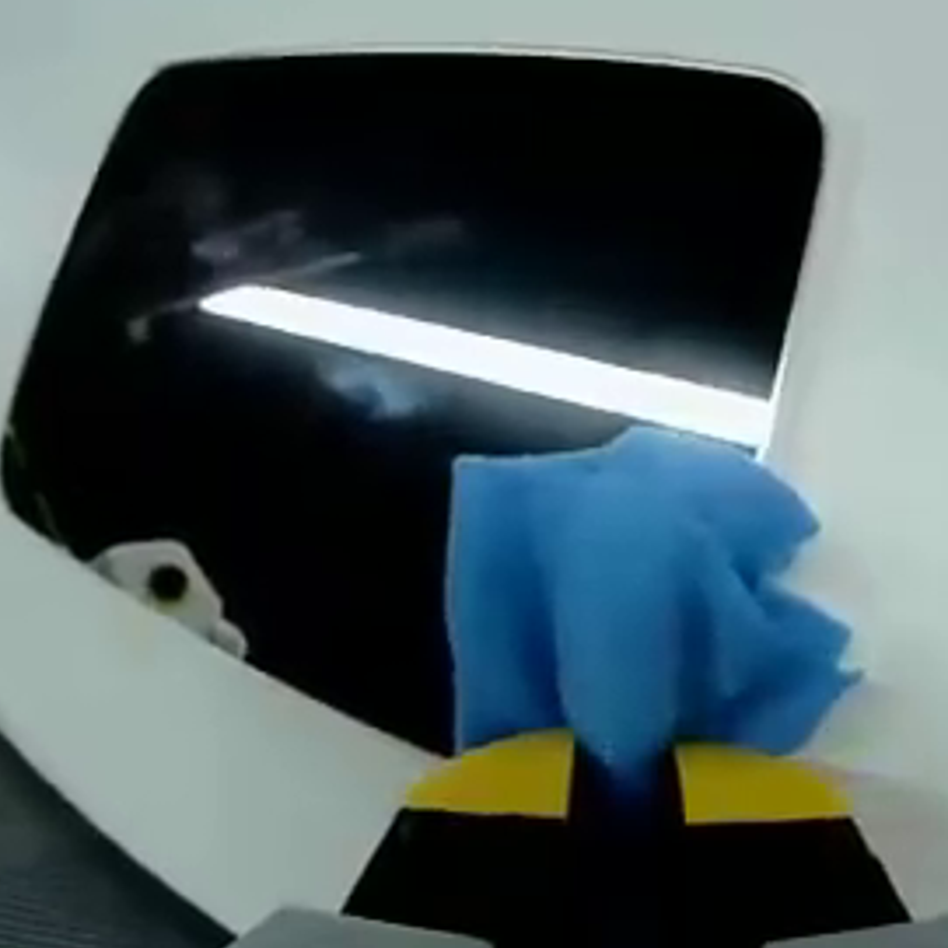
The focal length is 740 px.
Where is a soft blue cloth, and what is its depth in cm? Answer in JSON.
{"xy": [620, 610], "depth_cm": 10.2}
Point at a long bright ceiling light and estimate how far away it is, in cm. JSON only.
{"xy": [711, 411], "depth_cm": 13.9}
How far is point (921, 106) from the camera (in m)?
0.147
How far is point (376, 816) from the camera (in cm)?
14.4
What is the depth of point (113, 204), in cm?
20.2
